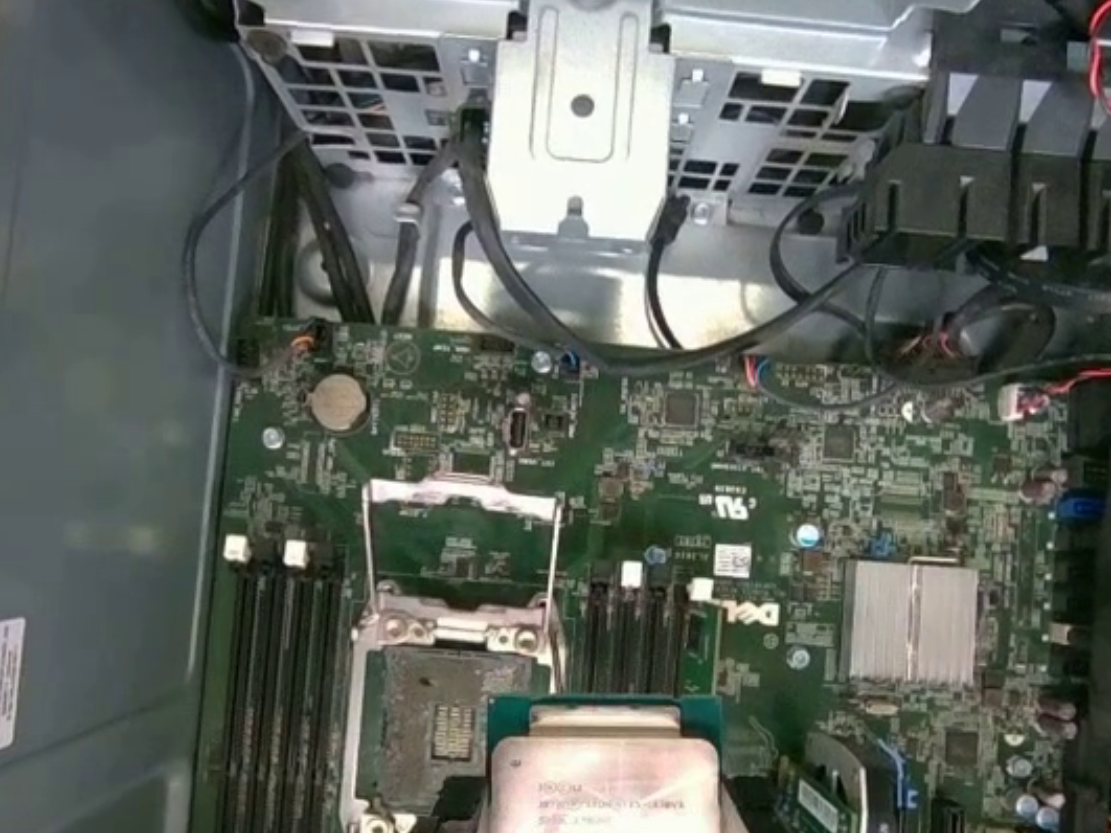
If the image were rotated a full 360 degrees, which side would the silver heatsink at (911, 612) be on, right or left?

right

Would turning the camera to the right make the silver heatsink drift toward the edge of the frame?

no

